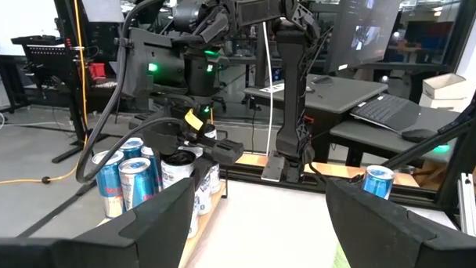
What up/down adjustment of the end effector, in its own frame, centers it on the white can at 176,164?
You'd move 11 cm down.
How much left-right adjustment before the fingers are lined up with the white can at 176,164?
Around 10 cm left.
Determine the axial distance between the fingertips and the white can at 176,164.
About 26 cm, forward only.
